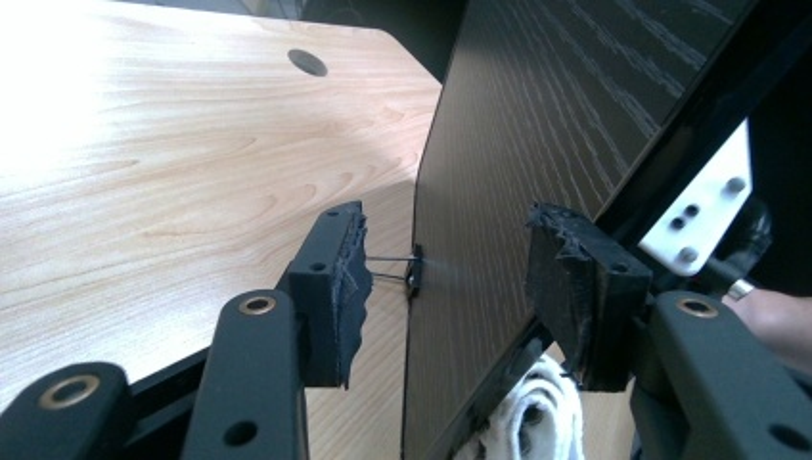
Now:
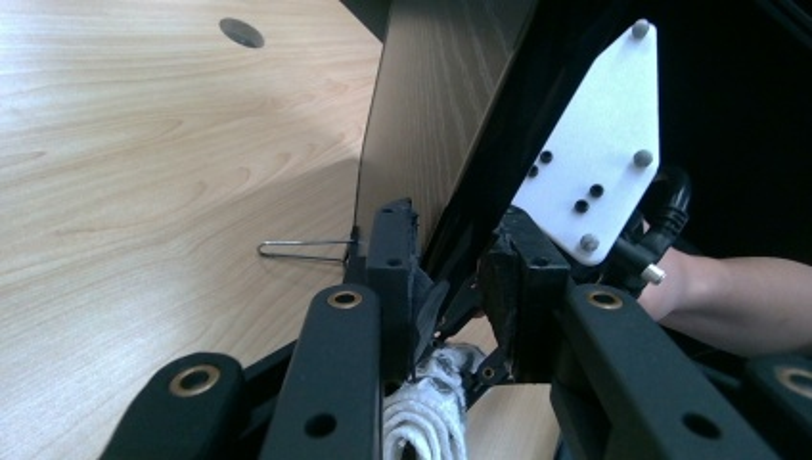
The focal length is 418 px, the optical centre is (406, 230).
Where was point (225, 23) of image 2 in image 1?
[292, 54]
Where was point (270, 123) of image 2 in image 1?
[334, 145]
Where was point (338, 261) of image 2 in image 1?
[398, 279]
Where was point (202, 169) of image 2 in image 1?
[273, 183]
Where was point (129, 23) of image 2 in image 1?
[211, 51]
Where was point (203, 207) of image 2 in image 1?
[274, 219]
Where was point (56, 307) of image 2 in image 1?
[143, 304]
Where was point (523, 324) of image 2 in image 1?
on the gripper
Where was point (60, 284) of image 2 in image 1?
[146, 282]
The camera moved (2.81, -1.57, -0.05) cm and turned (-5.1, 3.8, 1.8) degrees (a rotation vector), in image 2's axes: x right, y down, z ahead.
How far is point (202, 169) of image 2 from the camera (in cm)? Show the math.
In image 1: (273, 183)
Lens distortion: small
Corrected for the turn = (273, 183) rotated by (5.1, -3.8, -1.8) degrees = (238, 148)
Disparity in x = 238 - 202 = 36 px
Pixels from centre = 238 - 406 = -168 px
Depth = (focal length * move right - pixels from centre * move ahead) / disparity = (418 * 2.81 - (-168) * (-0.05)) / 36 = (1174.58 - 8.4) / 36 = 1166.18 / 36 = 32.4 cm
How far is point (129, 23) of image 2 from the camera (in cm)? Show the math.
In image 1: (211, 51)
Lens distortion: small
Corrected for the turn = (211, 51) rotated by (5.1, -3.8, -1.8) degrees = (160, 5)
Disparity in x = 160 - 129 = 31 px
Pixels from centre = 160 - 406 = -246 px
Depth = (focal length * move right - pixels from centre * move ahead) / disparity = (418 * 2.81 - (-246) * (-0.05)) / 31 = (1174.58 - 12.3) / 31 = 1162.28 / 31 = 37.5 cm
